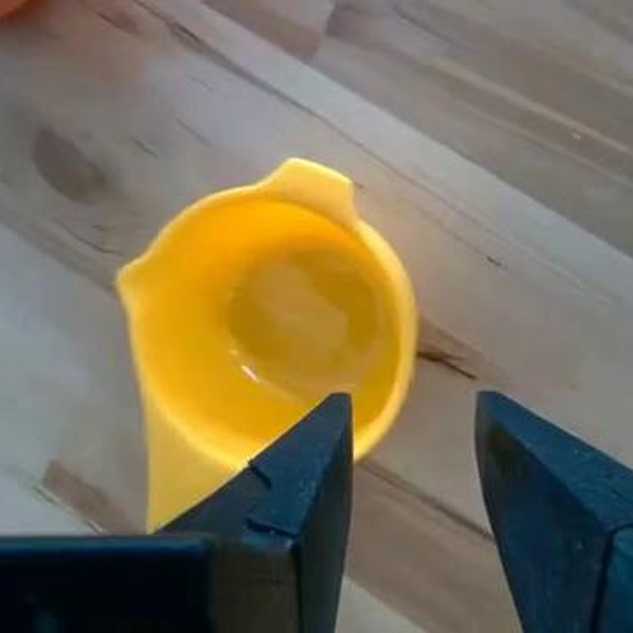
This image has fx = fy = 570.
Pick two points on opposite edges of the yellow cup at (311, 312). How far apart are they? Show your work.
Actual span ≈ 7.3 cm
Edge pixels: (138, 373), (407, 280)
Span in the image = √((407 − 138)² + (373 − 280)²) = 285 px
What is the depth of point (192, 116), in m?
0.173
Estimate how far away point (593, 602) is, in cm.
6.3
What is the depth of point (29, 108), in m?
0.186
